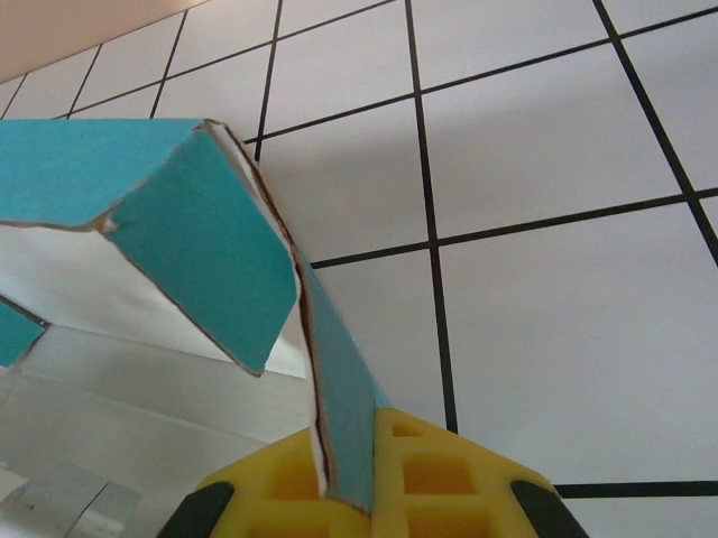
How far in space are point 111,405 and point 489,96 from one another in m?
0.241

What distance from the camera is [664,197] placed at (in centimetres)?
17.2

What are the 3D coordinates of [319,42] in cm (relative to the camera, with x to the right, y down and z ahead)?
(-2.7, -16.0, 30.4)

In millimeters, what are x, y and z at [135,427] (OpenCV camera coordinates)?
(-102, 70, 201)

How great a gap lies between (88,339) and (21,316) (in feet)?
0.106

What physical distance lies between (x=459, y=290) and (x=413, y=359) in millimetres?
34

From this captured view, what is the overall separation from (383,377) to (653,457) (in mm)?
92

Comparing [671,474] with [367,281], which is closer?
[671,474]

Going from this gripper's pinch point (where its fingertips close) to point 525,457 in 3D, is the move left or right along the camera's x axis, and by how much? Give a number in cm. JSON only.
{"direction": "right", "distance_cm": 5.3}

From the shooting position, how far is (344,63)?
0.282m

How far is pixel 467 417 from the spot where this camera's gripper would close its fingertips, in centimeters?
7.6

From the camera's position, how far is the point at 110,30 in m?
0.419

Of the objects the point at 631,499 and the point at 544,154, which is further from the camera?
the point at 544,154

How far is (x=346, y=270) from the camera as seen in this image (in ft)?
0.674

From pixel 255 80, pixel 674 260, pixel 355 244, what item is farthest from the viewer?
pixel 255 80

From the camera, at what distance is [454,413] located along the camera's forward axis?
0.525 ft

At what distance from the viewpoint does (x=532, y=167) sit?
7.82 inches

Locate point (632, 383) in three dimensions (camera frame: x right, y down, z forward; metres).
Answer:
(0.091, 0.037, 0.146)

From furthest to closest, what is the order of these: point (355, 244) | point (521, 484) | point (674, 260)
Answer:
point (355, 244), point (674, 260), point (521, 484)

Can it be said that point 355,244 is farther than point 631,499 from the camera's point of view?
Yes

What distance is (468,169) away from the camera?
0.210 meters

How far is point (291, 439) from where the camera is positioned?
7.7 centimetres

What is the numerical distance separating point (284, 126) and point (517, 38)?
0.142 metres

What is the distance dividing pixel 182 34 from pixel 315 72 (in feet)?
0.563

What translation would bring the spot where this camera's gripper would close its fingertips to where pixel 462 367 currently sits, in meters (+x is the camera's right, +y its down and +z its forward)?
(0.037, 0.001, 0.074)

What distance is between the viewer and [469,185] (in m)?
0.205

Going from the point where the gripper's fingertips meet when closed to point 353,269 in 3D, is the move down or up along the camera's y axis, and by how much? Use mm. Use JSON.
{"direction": "up", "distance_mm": 36}
